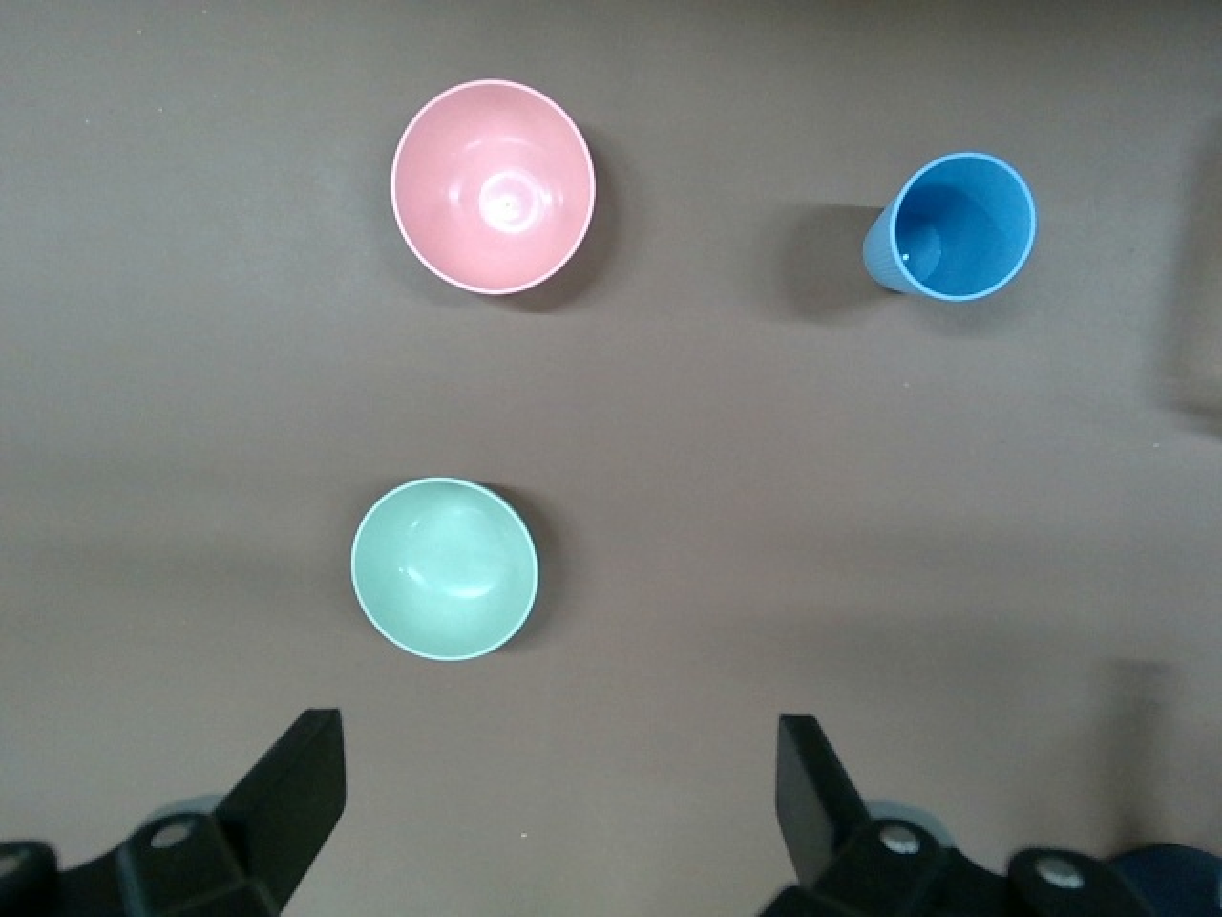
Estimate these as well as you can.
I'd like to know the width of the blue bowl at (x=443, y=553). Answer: 13.6 cm
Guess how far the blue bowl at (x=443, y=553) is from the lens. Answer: 57.8 cm
